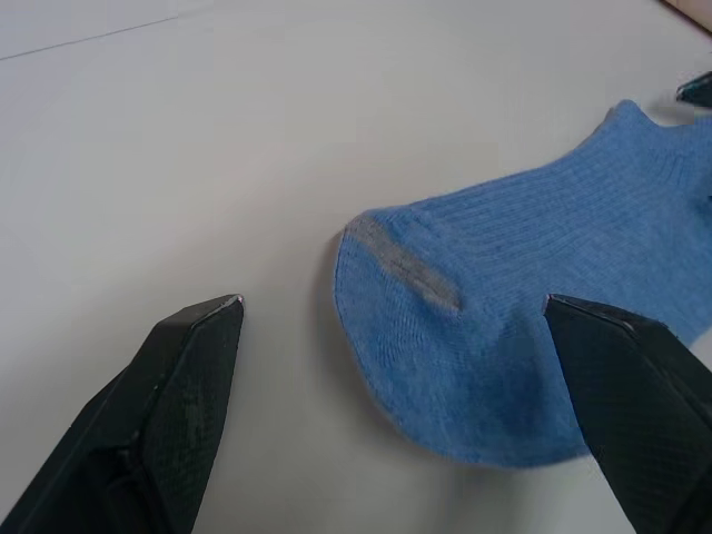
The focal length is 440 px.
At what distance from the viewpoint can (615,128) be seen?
0.567ft

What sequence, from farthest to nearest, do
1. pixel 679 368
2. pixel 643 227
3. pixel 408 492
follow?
1. pixel 643 227
2. pixel 408 492
3. pixel 679 368

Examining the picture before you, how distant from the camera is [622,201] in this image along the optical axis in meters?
0.155

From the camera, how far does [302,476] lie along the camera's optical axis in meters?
0.084

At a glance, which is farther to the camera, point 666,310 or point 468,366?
point 666,310

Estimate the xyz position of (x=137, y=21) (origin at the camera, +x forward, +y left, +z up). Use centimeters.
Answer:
(14.5, 7.4, 8.2)

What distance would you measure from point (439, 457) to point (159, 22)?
160 mm

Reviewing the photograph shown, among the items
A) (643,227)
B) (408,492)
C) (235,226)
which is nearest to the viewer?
(408,492)

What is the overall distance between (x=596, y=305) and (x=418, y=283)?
0.038 metres

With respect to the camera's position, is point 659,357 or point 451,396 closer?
point 659,357

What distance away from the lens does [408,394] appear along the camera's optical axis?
93 mm

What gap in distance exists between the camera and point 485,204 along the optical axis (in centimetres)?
12.7

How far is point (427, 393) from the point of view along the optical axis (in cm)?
9.4

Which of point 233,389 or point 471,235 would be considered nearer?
point 233,389

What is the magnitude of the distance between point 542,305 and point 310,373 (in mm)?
63

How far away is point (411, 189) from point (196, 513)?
100 mm

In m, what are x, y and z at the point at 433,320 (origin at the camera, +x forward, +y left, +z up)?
(0.101, -0.018, -0.013)

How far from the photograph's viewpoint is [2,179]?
101 millimetres

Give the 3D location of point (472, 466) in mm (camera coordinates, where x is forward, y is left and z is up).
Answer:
(92, -24, -42)

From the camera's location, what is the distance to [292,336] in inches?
3.80

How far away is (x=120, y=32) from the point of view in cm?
14.0

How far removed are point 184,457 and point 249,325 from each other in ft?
0.116

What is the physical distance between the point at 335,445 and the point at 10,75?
13.1cm
